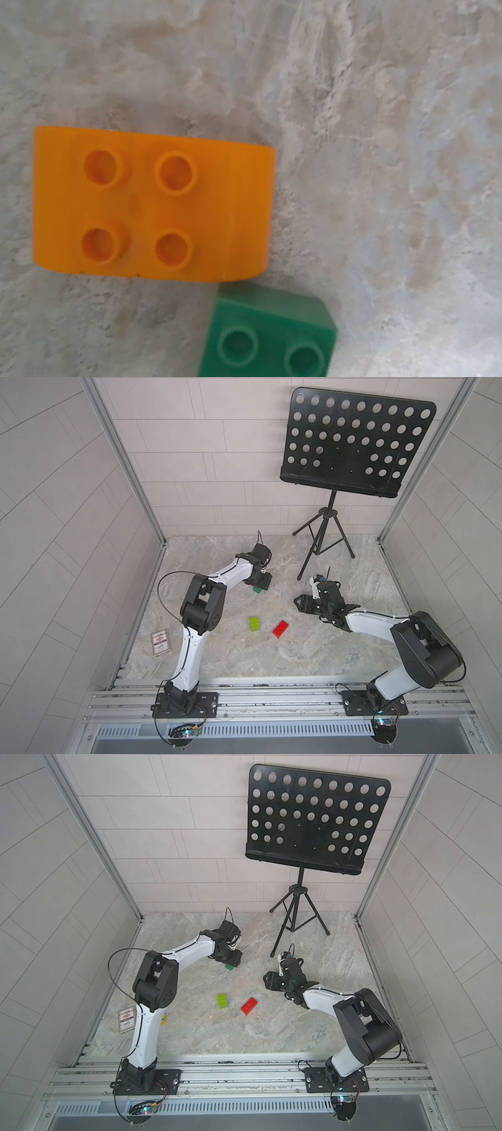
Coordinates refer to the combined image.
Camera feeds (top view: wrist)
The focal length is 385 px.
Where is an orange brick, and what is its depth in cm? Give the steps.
Location: (151, 205)
Edge pixels: (33, 198), (271, 214)
Apparent size = √((271 − 33)² + (214 − 198)²) = 239 px
Actual size ≈ 5.5 cm
Distance = focal length × actual size ÷ apparent size = 385 × 5.5 ÷ 239 = 8.9 cm
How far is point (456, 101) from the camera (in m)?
0.104
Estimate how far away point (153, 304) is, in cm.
10.4
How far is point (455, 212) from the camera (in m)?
0.108
